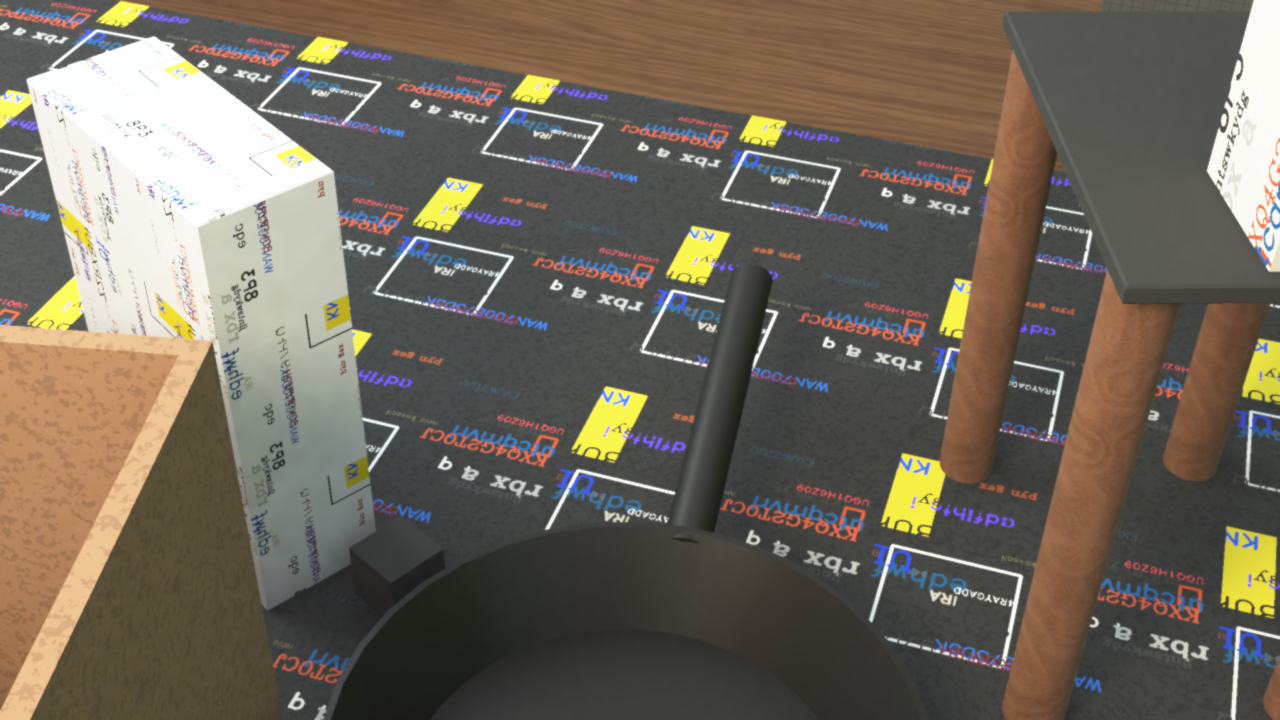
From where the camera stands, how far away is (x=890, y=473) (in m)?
0.830

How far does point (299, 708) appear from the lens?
0.708 metres

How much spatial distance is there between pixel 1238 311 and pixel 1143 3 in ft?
5.781

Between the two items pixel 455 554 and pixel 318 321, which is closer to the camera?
pixel 318 321

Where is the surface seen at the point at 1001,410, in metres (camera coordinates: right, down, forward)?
(0.176, 0.025, 0.801)

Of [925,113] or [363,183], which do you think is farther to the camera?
[925,113]

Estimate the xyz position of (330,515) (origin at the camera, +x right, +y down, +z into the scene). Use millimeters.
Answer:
(-141, 71, 747)

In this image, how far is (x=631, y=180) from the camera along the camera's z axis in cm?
103.7

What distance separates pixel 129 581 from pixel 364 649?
0.643 feet

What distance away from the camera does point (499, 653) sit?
726 mm

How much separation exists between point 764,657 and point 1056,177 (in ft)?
1.504

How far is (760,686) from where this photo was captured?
28.22 inches

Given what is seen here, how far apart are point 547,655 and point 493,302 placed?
267 millimetres

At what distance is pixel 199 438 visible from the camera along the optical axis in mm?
546

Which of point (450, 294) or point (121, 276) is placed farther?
point (450, 294)

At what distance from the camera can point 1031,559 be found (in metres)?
0.785

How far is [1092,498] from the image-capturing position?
2.020 feet

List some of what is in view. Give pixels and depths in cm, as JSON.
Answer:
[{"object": "box", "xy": [226, 271], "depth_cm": 63.7}]
